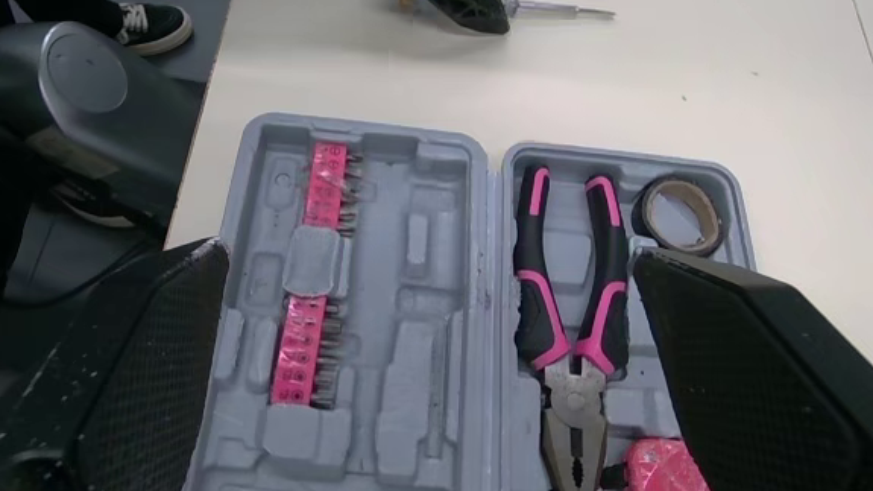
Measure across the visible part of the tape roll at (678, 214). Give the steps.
Real span ≈ 4.5 cm
Endpoints: (636, 200), (724, 230)
Apparent span = √((724 - 636)² + (230 - 200)²) = 93 px
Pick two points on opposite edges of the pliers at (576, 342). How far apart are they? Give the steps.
Real span ≈ 4.9 cm
Endpoints: (515, 342), (627, 342)
Apparent span = 627 - 515 = 112 px
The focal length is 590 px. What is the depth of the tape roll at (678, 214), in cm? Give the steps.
Distance = focal length × real span / apparent span = 590 × 4.5 / 93 = 28.5 cm
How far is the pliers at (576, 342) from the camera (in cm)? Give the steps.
Distance = focal length × real span / apparent span = 590 × 4.9 / 112 = 25.8 cm
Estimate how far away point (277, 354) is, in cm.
24.7
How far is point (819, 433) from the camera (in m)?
0.06
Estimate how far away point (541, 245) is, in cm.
26.9
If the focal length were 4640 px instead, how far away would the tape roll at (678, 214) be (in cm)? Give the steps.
Distance = focal length × real span / apparent span = 4640 × 4.5 / 93 = 224.5 cm
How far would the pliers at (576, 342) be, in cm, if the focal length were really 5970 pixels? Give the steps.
Distance = focal length × real span / apparent span = 5970 × 4.9 / 112 = 261.2 cm
